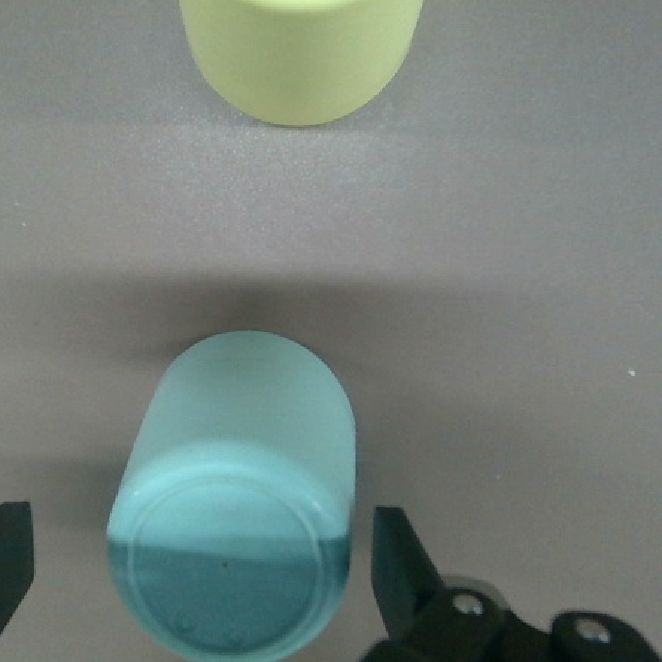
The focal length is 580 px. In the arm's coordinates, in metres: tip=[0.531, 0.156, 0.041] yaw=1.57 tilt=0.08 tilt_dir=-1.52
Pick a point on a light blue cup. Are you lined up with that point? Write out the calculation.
Light blue cup: pixel (228, 531)
Spot straight below the gripper: (208, 520)
Gap right in the image ≈ 0.010 m
Gap up in the image ≈ 0.017 m
Image right, in the arm's axes = (cos(yaw), sin(yaw)) = (cos(1.57), sin(1.57)) = (0.001, 1.000)
Image up, in the arm's axes = (-sin(yaw), cos(yaw)) = (-1.000, 0.001)
Move = gap right * image right + gap up * image up = 0.010 * (0.001, 1.000) + 0.017 * (-1.000, 0.001) = (-0.017, 0.010) m
Target = tip + move = (0.531, 0.156) + (-0.017, 0.010) = (0.514, 0.166) m
Length of the move = sqrt((-0.017)^2 + 0.010^2) = 0.01972 m
Lined up (within 0.02 m)? 0.01972 < 0.02, so yes
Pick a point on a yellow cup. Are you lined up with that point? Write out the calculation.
Yellow cup: pixel (297, 33)
Spot straight below the gripper: (208, 520)
Gap right in the image ≈ 0.025 m
Gap up in the image ≈ 0.123 m
Image right, in the arm's axes = (cos(yaw), sin(yaw)) = (cos(1.57), sin(1.57)) = (0.001, 1.000)
Image up, in the arm's axes = (-sin(yaw), cos(yaw)) = (-1.000, 0.001)
Move = gap right * image right + gap up * image up = 0.025 * (0.001, 1.000) + 0.123 * (-1.000, 0.001) = (-0.123, 0.025) m
Target = tip + move = (0.531, 0.156) + (-0.123, 0.025) = (0.408, 0.181) m
Length of the move = sqrt((-0.123)^2 + 0.025^2) = 0.126 m
Lined up (within 0.02 m)? 0.126 >= 0.02, so no
